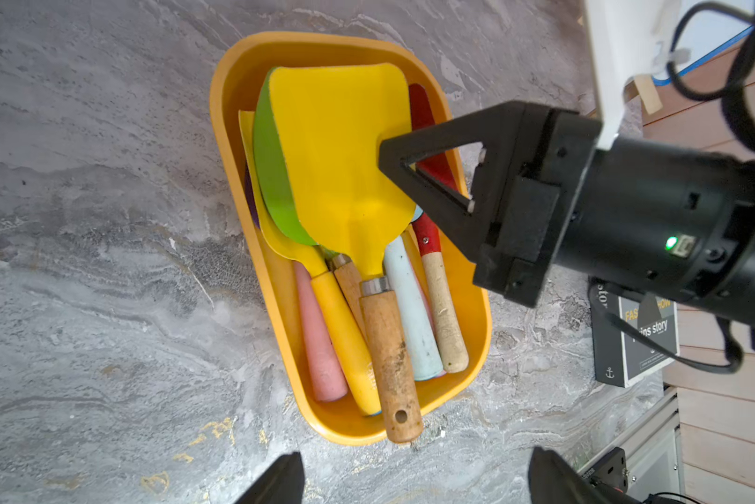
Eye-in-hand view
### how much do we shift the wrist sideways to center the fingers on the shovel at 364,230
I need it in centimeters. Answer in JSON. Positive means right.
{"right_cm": -2.7}

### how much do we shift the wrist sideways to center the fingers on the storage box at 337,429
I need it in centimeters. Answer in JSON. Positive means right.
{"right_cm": -5.0}

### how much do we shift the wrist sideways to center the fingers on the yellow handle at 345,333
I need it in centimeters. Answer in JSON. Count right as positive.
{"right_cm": -4.8}

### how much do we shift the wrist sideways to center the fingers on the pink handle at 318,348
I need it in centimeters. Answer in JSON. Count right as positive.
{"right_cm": -6.8}

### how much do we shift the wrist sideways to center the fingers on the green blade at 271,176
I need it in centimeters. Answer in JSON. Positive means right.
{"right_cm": -7.5}

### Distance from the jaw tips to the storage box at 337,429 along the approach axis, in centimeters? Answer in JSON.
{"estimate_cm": 7.9}

